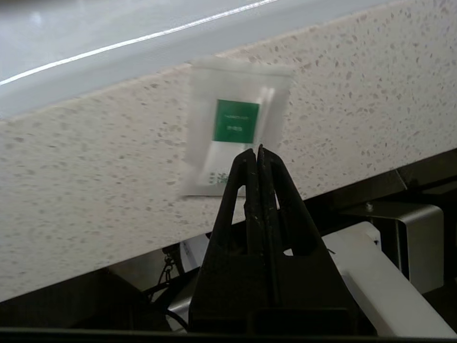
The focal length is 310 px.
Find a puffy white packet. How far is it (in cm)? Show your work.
Pixel: (233, 85)
Edge pixels: (188, 125), (281, 133)
Apparent size = sqrt((281 - 188)^2 + (133 - 125)^2) = 93 px
True size ≈ 6.7 cm
Distance = focal length * true size / apparent size = 310 * 6.7 / 93 = 22.3 cm
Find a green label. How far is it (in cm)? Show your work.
Pixel: (236, 112)
Edge pixels: (234, 142), (238, 101)
Apparent size = sqrt((238 - 234)^2 + (142 - 101)^2) = 41 px
True size ≈ 2.8 cm
Distance = focal length * true size / apparent size = 310 * 2.8 / 41 = 21.2 cm
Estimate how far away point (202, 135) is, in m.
0.21
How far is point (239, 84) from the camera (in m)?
0.20
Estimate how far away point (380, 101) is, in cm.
23.3
